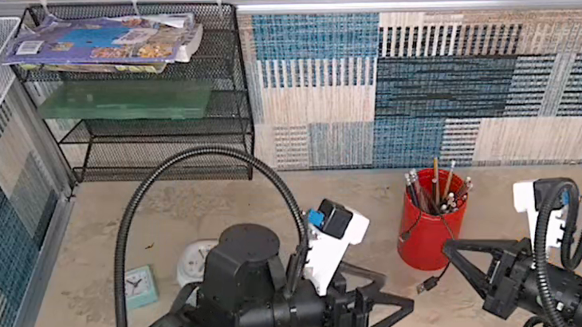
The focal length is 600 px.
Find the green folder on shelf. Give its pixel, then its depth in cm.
(69, 99), 101.5 cm
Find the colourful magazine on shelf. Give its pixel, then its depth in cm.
(108, 40), 84.3 cm
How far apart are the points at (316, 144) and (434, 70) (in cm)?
27.7
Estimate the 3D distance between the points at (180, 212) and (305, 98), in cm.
32.3
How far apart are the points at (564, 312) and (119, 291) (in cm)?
43.8
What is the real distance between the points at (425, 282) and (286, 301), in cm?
19.0
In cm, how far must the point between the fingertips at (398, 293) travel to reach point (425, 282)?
4.4
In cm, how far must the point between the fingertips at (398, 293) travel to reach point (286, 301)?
14.6
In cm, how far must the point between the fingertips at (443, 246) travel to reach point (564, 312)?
15.0
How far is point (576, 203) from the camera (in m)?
0.603
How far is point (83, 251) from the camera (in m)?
1.121
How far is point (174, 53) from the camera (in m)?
0.826
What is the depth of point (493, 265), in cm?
65.4
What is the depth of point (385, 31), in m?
1.034
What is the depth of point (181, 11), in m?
0.945
